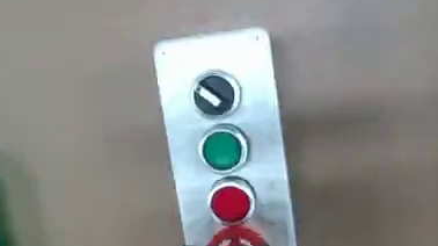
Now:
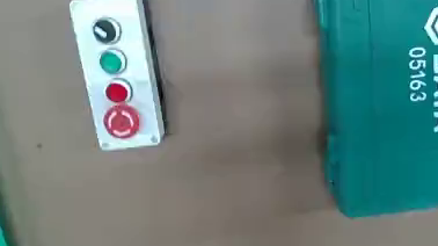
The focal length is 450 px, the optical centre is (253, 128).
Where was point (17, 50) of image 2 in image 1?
[69, 127]
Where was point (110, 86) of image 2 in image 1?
[220, 192]
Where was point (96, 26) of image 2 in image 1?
[201, 86]
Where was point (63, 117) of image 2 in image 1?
[132, 231]
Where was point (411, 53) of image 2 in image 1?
out of view
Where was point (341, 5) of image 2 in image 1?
out of view
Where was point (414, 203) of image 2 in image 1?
out of view
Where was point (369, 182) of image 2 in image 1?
out of view
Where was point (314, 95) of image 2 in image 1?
out of view
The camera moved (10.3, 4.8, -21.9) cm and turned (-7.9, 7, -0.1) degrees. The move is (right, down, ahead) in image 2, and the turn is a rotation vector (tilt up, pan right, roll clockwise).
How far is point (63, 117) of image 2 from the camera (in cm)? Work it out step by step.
Match in image 1: (132, 231)
Lens distortion: small
Corrected for the turn = (132, 231) rotated by (7.9, -7, 0.1) degrees = (74, 170)
Disparity in y = 170 - 117 = 53 px
Pixels from centre = 170 - 128 = 42 px
Depth = (focal length * move down - pixels from centre * move ahead) / disparity = (450 * 4.8 - 42 * (-21.9)) / 53 = (2160 - (-919.8)) / 53 = 3079.8 / 53 = 58.1 cm
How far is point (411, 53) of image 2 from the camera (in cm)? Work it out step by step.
Match in image 1: out of view, so can't triangulate
Depth by eye ≈ 49.5 cm
